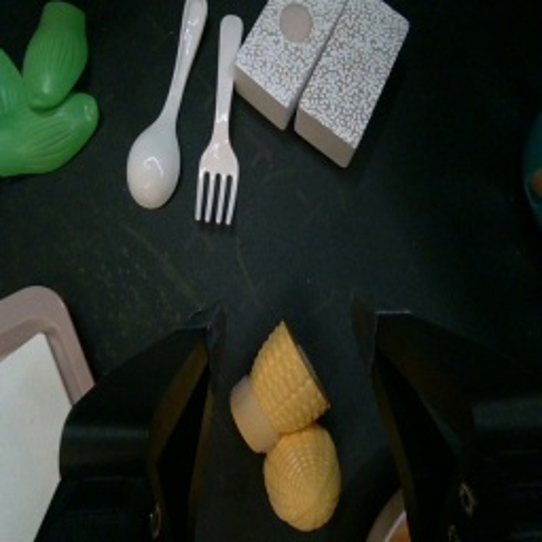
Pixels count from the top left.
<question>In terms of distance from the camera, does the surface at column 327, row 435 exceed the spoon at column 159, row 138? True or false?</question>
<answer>False</answer>
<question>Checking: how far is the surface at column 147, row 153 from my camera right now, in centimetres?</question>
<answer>19.0 cm</answer>
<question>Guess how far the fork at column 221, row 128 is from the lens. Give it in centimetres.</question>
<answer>19.6 cm</answer>
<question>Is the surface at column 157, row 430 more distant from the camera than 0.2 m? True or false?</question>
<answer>False</answer>
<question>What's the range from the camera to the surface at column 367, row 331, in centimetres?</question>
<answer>12.8 cm</answer>
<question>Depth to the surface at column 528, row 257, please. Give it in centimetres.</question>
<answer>20.4 cm</answer>
